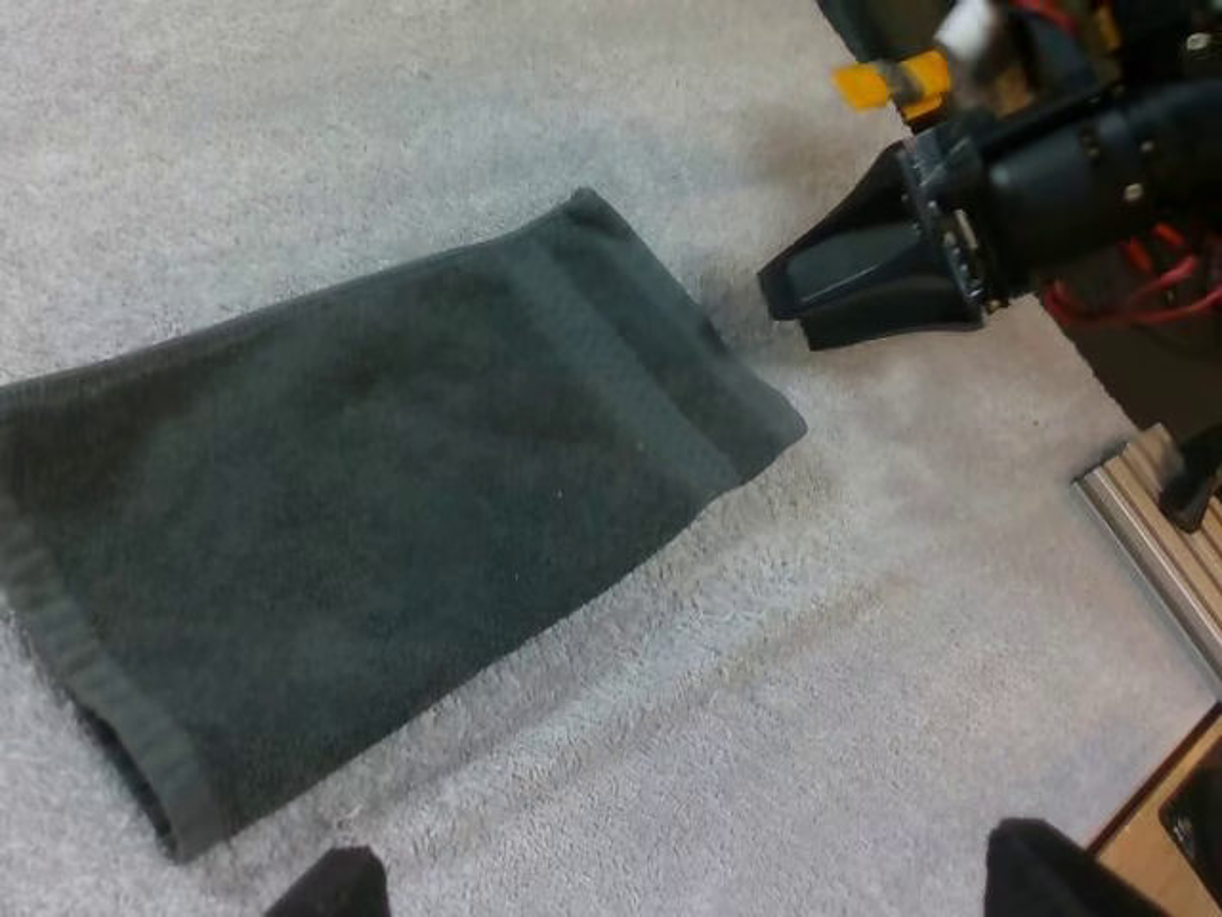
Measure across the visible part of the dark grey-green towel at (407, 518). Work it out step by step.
Physical size ≈ 13.8 cm
Endpoints: (269, 310), (498, 655)
Size in pixels = sqrt((498 - 269)^2 + (655 - 310)^2) = 414 px
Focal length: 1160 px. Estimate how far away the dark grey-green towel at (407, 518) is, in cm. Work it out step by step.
Distance from the camera = focal length * physical size / size in pixels = 1160 * 13.8 / 414 = 38.7 cm
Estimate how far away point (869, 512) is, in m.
0.49
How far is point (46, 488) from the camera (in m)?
0.34
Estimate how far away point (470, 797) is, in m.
0.35
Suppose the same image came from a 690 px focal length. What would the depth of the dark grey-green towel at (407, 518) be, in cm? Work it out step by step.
Distance from the camera = focal length * physical size / size in pixels = 690 * 13.8 / 414 = 23.0 cm
